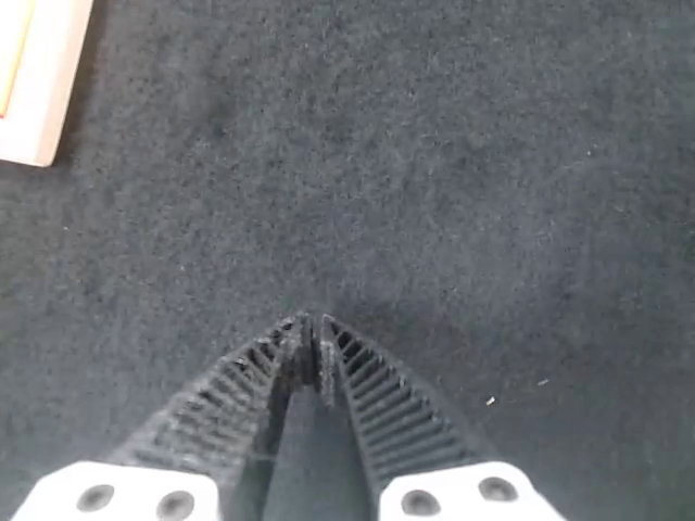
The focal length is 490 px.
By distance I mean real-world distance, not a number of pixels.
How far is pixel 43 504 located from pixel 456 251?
0.356 feet

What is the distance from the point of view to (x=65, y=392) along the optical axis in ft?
0.444

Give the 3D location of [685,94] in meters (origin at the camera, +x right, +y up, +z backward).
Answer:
(0.099, 0.046, -0.142)

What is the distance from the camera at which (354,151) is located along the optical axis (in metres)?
0.142

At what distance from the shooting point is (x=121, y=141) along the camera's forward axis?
5.57 inches

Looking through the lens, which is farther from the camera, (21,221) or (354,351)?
(21,221)

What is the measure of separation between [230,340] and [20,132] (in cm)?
8.0

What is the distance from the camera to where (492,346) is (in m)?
0.138

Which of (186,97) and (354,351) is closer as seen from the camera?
(354,351)

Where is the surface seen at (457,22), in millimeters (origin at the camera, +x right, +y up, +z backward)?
(34, 67, -144)

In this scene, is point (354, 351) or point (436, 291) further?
point (436, 291)

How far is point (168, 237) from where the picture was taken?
13.9 centimetres

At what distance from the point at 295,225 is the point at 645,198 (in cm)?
10.0

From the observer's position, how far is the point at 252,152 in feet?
0.465

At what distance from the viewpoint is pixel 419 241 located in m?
0.140

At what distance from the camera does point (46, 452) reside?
0.132 meters

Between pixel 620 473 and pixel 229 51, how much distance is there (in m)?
0.161

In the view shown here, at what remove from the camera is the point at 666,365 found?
137 millimetres

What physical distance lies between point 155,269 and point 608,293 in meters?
0.127

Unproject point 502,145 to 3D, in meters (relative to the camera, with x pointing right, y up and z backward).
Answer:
(0.046, 0.031, -0.142)

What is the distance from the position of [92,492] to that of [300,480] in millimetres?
70
